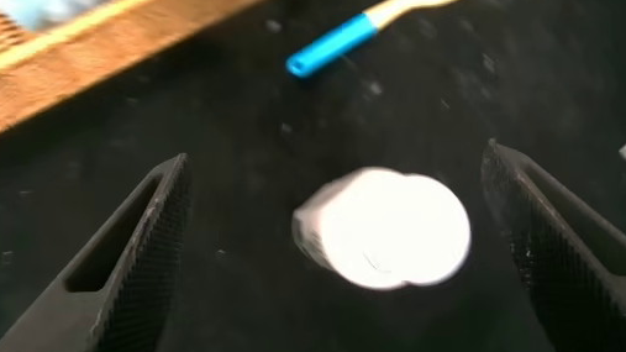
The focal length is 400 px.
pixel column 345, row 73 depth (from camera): 30.7 cm.
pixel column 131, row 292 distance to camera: 7.7 cm.
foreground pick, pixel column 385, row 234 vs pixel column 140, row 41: Pixel column 385, row 234.
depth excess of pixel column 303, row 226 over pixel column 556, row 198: 15.9 cm.
